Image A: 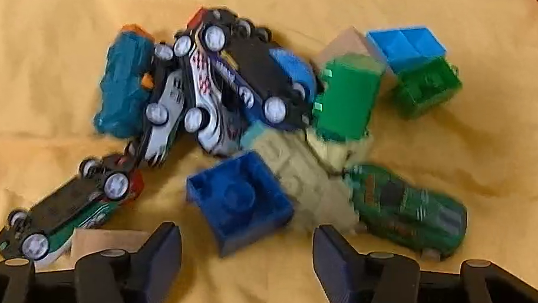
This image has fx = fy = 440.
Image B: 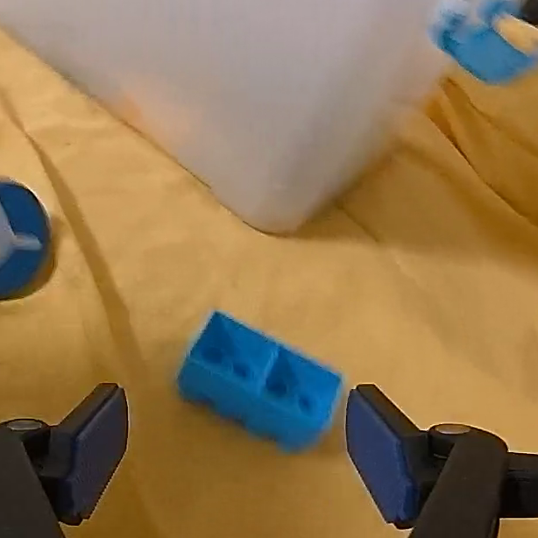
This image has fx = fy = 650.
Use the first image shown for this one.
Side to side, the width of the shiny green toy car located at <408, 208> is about 2.7 centimeters.
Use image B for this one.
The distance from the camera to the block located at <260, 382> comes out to 20.2 centimeters.
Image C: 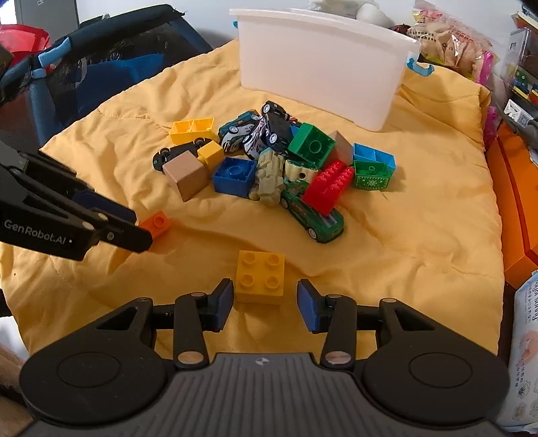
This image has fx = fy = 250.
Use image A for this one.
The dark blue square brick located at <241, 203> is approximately 3.2 centimeters in width.
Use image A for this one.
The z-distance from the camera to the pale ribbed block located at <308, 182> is 18.0 centimeters.
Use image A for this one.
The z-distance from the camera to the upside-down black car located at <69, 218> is 15.6 centimeters.
